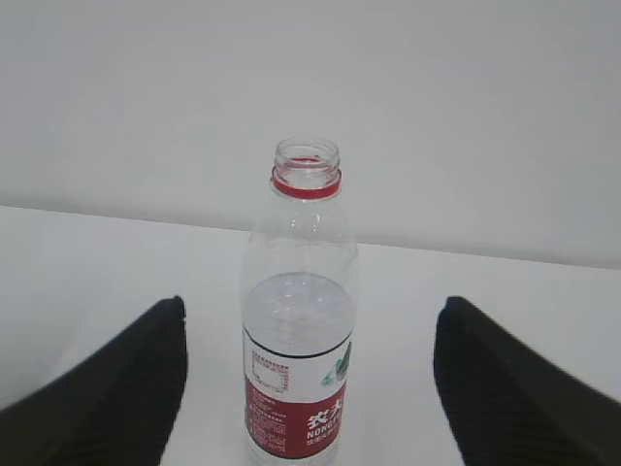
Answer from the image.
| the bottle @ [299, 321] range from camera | 23 cm |
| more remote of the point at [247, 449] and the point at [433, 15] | the point at [433, 15] |
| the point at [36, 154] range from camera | 53 cm |
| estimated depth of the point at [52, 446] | 6 cm |
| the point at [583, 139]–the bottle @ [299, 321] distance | 37 cm |
